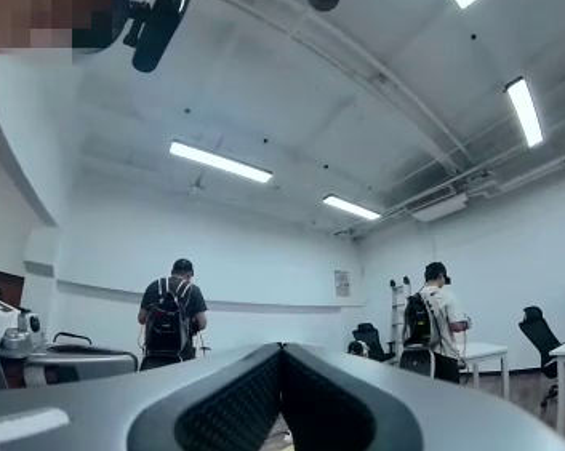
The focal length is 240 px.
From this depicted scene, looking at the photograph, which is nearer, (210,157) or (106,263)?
(210,157)

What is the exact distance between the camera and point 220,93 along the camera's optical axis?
2307mm

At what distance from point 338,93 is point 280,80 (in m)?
0.630

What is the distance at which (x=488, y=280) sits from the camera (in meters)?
2.877

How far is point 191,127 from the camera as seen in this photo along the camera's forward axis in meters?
2.669

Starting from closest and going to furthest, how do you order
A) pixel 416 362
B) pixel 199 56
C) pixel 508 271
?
pixel 416 362, pixel 199 56, pixel 508 271

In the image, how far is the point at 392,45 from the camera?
1.868m

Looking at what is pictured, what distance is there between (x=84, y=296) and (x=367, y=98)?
4030 mm

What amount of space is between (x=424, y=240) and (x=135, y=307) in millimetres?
4659

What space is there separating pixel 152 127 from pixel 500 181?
464.3 centimetres

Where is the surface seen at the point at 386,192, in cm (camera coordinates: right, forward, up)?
(183.7, 404.2, 58.3)

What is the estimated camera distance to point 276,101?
96.47 inches

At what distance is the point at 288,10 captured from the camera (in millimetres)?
1584

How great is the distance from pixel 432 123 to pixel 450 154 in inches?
21.41

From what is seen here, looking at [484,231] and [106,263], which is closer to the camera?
[106,263]

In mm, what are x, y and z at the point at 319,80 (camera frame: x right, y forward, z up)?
(371, 2218, 1470)

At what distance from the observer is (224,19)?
5.025ft

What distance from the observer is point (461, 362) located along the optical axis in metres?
1.478

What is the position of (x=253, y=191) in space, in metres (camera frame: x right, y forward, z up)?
(-0.463, 3.821, 0.553)

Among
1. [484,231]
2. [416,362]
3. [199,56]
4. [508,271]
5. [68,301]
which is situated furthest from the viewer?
[484,231]

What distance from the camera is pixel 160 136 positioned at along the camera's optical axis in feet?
8.977

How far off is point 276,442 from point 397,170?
3794 millimetres

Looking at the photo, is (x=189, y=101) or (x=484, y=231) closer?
(x=189, y=101)
